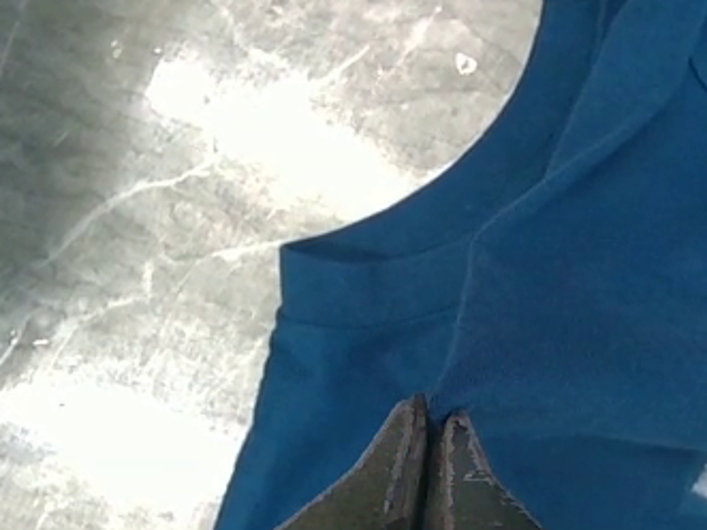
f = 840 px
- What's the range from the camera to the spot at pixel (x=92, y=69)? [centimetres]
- 29.4 cm
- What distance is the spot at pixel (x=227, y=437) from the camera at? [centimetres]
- 29.5 cm
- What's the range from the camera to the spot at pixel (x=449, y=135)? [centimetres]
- 29.1 cm
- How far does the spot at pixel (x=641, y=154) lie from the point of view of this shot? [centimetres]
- 27.8 cm
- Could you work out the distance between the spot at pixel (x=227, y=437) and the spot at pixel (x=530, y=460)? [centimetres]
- 10.6 cm
